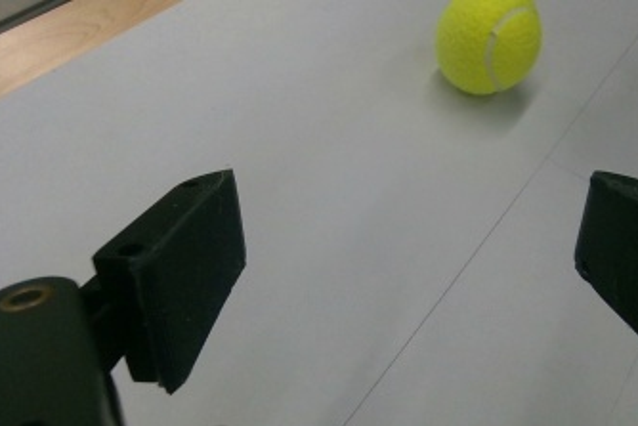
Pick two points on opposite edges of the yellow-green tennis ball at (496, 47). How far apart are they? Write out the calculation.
Actual size: about 6.2 cm
Endpoints: (436, 47), (539, 47)
Size in pixels = 539 - 436 = 103 px
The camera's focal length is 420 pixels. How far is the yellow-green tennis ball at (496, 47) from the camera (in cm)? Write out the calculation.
Distance from the camera = focal length * actual size / size in pixels = 420 * 6.2 / 103 = 25.3 cm
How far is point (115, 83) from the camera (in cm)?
27.9
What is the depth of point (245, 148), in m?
0.254
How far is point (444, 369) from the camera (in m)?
0.192
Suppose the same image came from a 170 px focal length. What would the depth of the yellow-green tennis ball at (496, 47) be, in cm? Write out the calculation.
Distance from the camera = focal length * actual size / size in pixels = 170 * 6.2 / 103 = 10.2 cm
